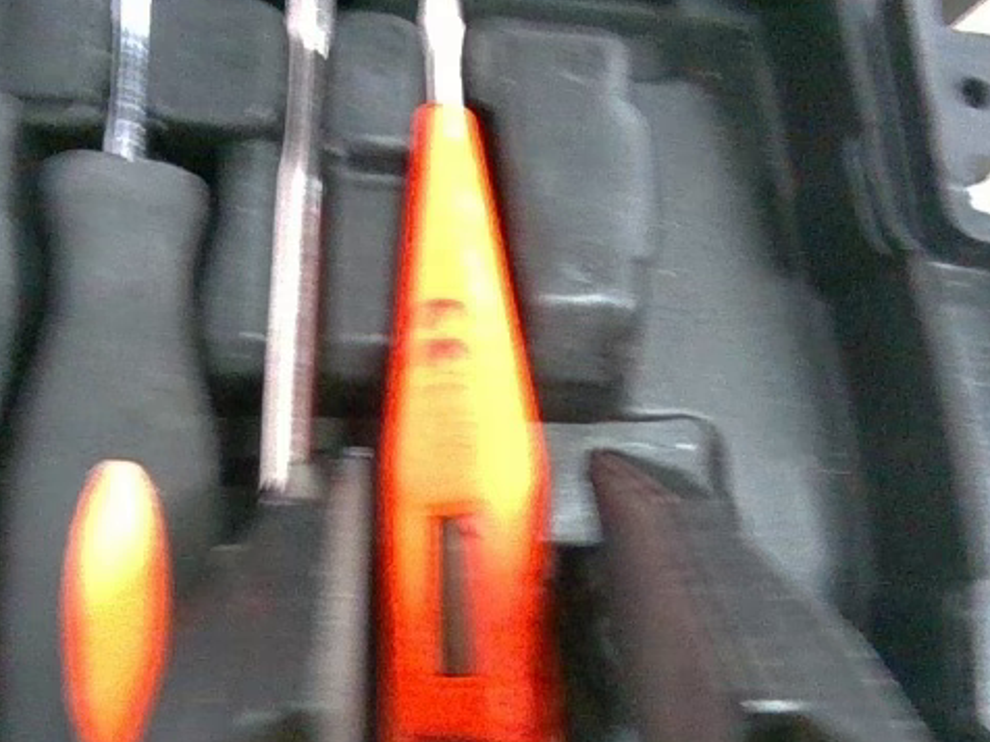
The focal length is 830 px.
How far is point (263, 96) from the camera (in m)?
0.10
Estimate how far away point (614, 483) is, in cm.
8.6
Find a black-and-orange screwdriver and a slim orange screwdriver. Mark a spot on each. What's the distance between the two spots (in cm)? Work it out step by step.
Black-and-orange screwdriver: at (107, 516), depth ≈ 8.2 cm
Slim orange screwdriver: at (473, 722), depth ≈ 7.7 cm
Offset in the image plane ≈ 4.1 cm
Depth offset = 8.2 − 7.7 = 0.5 cm
Straight-line distance = √(offset in the image plane² + depth offset²) = √(4.1² + 0.5²) = 4.1 cm
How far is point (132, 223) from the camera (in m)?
0.09
